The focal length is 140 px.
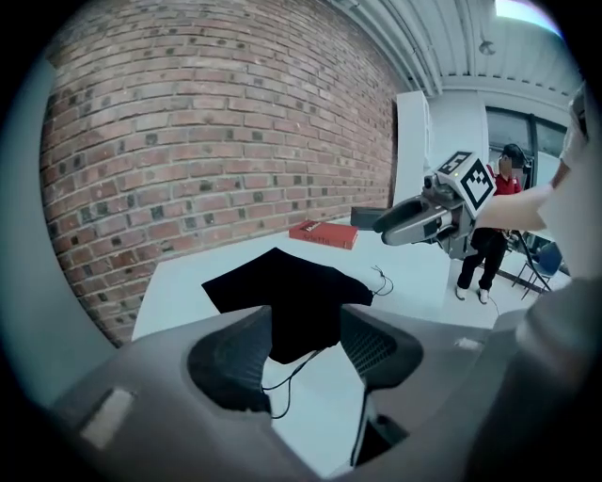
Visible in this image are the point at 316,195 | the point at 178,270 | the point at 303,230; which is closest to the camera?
the point at 178,270

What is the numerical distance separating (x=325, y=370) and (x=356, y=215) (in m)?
0.614

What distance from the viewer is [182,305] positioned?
0.230 metres

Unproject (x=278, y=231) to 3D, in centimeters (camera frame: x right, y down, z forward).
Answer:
(-11.2, -3.6, 64.5)

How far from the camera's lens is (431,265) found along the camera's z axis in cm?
35.8

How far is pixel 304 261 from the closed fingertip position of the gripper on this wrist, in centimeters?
28.0

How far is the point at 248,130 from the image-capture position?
1.394ft

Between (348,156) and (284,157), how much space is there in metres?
0.453

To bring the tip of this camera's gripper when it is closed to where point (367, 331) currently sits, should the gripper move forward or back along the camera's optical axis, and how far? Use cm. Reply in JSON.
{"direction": "back", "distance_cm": 4.9}

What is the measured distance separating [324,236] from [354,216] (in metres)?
0.257

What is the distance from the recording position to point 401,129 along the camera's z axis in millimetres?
962

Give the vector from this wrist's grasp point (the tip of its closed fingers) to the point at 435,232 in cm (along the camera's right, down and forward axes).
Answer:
(17.8, -6.3, 4.7)

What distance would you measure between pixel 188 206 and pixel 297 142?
50.6 cm

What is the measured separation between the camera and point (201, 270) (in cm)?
35.1

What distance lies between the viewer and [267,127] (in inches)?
18.12

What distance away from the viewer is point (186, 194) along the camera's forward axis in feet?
1.233

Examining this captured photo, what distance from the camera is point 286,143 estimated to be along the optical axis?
530 mm

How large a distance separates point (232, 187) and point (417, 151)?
146.0cm

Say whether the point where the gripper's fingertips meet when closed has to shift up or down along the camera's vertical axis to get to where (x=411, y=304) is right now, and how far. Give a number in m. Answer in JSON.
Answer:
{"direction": "down", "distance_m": 0.084}

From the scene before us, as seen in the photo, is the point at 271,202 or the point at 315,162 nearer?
the point at 271,202

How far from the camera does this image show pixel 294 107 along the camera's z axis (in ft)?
1.601

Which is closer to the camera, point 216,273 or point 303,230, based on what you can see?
point 216,273

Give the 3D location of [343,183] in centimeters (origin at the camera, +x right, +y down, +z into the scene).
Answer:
(24.7, -34.2, 81.9)

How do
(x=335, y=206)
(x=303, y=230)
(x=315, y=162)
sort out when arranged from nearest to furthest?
(x=303, y=230), (x=315, y=162), (x=335, y=206)

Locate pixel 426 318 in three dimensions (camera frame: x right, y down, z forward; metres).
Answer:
(0.237, 0.154, 0.201)

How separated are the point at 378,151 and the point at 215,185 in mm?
1182
